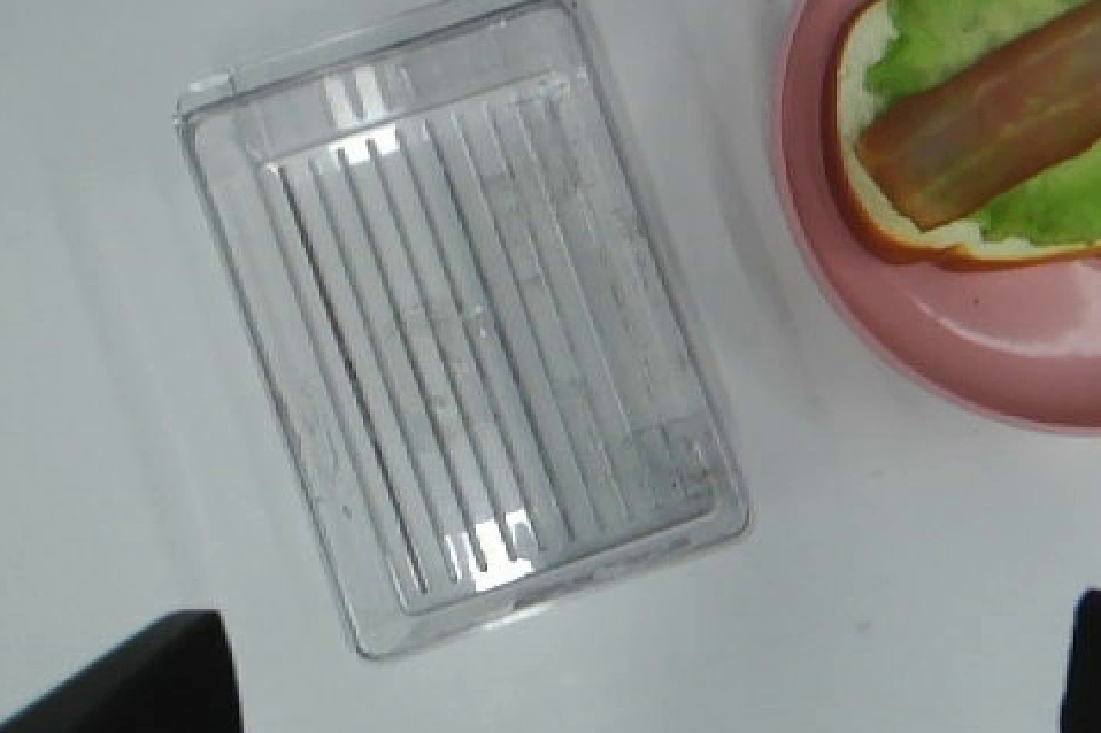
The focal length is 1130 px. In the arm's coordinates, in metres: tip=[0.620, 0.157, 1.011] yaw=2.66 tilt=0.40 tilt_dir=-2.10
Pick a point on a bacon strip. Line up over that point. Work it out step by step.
Bacon strip: pixel (959, 143)
Where the gripper would land: (613, 497)
Offset right in the picture ≈ 0.113 m
Offset up in the picture ≈ 0.121 m
Picture right, in the arm's axes = (cos(yaw), sin(yaw)) = (cos(2.66), sin(2.66)) = (-0.886, 0.463)
Picture up, in the arm's axes = (-sin(yaw), cos(yaw)) = (-0.463, -0.886)
Move = offset right * picture right + offset up * picture up = 0.113 * (-0.886, 0.463) + 0.121 * (-0.463, -0.886) = (-0.156, -0.055) m
New position = tip + move = (0.620, 0.157) + (-0.156, -0.055) = (0.464, 0.102) m
Distance to move = sqrt((-0.156)^2 + (-0.055)^2) = 0.165 m
Lined up before the move (within 0.02 m)? 0.165 >= 0.02, so no
